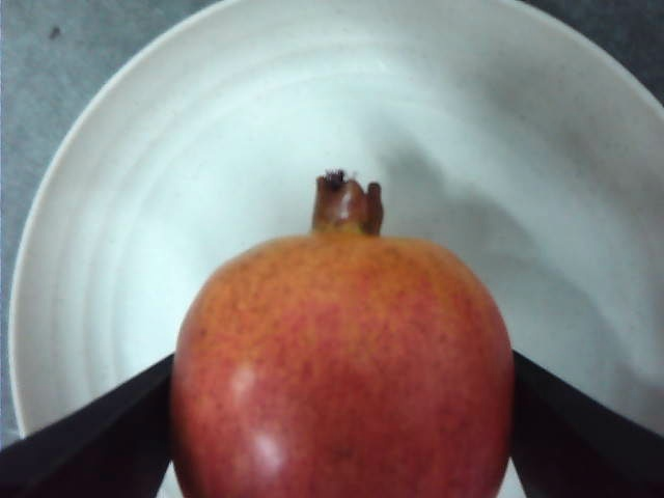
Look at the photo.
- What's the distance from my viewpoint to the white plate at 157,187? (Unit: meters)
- 0.159 m
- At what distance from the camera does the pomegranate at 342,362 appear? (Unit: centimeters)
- 7.6 cm
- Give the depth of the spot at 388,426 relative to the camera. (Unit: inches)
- 2.9 in
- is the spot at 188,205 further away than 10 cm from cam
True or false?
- true
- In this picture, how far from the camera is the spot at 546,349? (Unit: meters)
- 0.137 m
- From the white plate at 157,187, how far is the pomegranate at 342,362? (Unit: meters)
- 0.111 m
